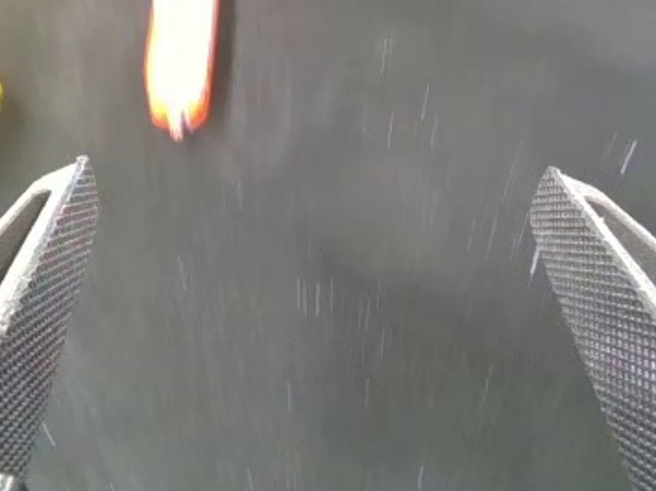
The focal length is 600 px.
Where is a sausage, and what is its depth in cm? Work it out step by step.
Location: (185, 4)
Edges: (151, 2), (221, 10)
Apparent size = sqrt((221 - 151)**2 + (10 - 2)**2) = 70 px
Real size ~ 3.4 cm
Distance from the camera = focal length * real size / apparent size = 600 * 3.4 / 70 = 29.1 cm
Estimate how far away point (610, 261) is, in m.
0.101
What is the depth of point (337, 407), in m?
0.217
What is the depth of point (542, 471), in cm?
20.7
